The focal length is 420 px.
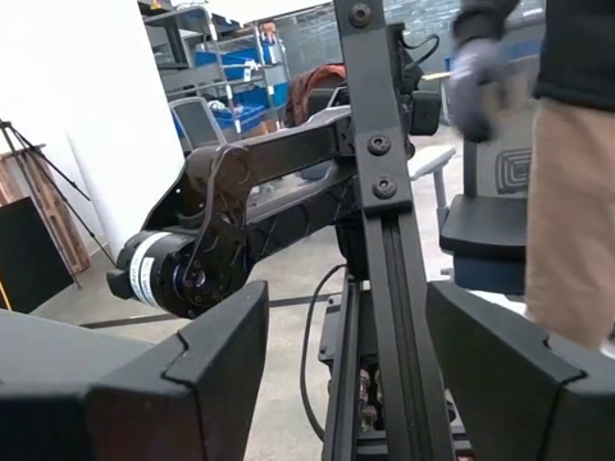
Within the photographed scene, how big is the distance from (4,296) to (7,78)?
58.49 inches

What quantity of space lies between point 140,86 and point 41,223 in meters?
1.222

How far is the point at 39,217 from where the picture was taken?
3.013m

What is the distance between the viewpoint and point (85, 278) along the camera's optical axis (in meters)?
3.239

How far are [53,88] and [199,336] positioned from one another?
3.174 meters

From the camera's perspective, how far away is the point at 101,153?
2.810m

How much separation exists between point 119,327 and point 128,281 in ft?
7.551

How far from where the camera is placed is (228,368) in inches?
2.81

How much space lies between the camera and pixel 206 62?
11.761ft

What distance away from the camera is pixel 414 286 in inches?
5.93

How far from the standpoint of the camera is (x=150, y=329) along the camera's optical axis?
7.335 ft

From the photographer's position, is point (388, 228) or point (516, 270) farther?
point (516, 270)

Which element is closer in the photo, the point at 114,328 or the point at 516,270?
the point at 516,270

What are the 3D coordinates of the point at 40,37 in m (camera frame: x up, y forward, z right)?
(1.158, 2.499, -1.603)

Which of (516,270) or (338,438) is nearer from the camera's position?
(338,438)

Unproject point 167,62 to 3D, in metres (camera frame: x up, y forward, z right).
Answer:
(1.343, 3.316, -1.117)

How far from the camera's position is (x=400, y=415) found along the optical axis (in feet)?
0.443

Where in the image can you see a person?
(598, 192)
